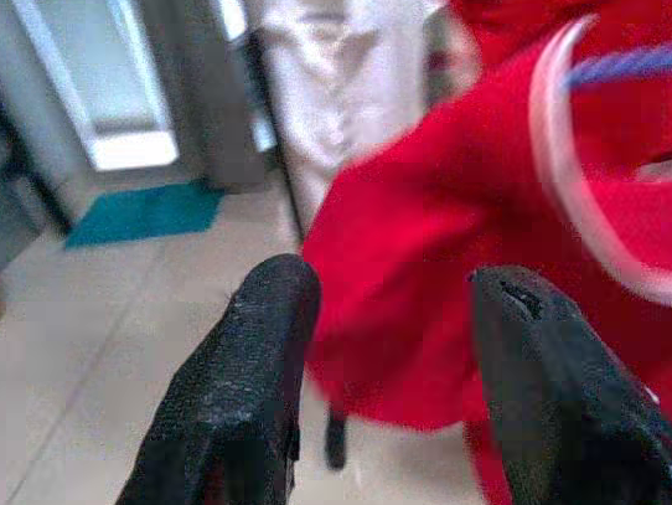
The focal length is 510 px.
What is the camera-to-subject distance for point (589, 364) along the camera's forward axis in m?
0.06

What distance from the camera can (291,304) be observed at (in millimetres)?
77

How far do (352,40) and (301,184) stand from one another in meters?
0.28

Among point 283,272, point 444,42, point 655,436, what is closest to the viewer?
point 655,436

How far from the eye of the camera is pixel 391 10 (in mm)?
544

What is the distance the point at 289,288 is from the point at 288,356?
14 mm

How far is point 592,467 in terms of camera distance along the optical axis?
6.0 centimetres

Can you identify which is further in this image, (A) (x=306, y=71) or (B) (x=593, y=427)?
(A) (x=306, y=71)

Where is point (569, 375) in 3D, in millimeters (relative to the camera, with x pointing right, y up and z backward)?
(30, -16, -64)

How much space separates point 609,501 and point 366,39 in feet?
1.94

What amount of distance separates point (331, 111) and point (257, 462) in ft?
2.21

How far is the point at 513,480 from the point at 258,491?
42mm

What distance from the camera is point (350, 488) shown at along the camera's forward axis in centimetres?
88.4

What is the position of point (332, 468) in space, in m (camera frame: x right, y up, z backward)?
(-0.005, -0.393, -0.916)

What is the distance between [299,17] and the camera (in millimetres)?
650

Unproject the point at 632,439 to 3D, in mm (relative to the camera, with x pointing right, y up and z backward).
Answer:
(34, -21, -56)

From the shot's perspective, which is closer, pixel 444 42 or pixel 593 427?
pixel 593 427

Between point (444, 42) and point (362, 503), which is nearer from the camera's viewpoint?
point (444, 42)

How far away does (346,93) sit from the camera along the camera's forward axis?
65.7 cm

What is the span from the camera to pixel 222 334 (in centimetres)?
7.0

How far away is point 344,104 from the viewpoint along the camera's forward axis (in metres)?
0.67

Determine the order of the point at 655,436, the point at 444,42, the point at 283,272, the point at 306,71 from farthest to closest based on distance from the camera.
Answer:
1. the point at 306,71
2. the point at 444,42
3. the point at 283,272
4. the point at 655,436
